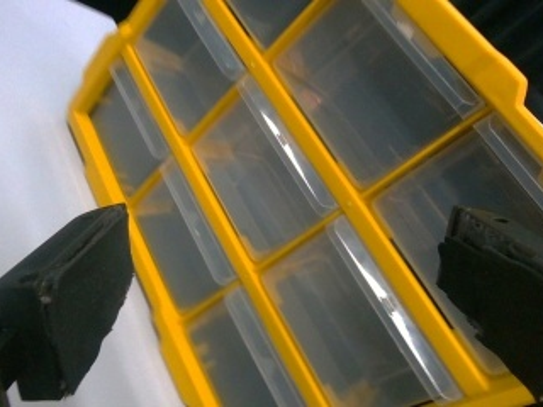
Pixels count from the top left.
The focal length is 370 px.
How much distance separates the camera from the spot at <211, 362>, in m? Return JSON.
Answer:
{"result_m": 0.30}
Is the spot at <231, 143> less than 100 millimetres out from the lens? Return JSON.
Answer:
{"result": false}
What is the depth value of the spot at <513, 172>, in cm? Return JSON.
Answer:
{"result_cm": 19}
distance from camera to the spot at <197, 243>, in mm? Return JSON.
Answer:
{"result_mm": 286}
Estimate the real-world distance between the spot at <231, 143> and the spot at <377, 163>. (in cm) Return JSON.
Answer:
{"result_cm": 11}
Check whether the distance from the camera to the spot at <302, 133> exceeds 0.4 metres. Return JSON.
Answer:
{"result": false}
